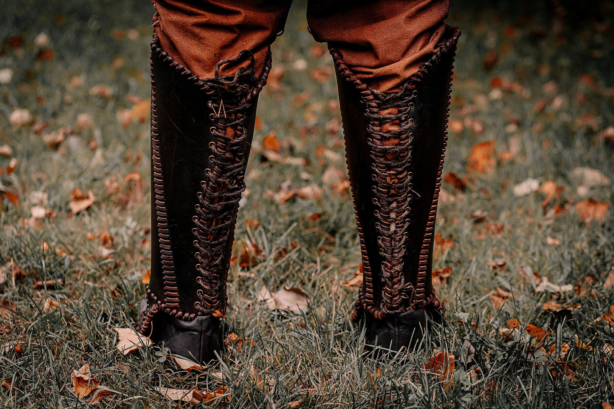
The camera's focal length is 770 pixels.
Give me a length estimate for the leather lacing located at 213,184. Answer in m.
=> 0.322 m
Need depth of the leather boot located at 196,198 from the camera. Answer in m.
=> 0.947 m
How far away from the viewer does the leather lacing located at 213,184 sit? Answer in m.
=> 0.936 m
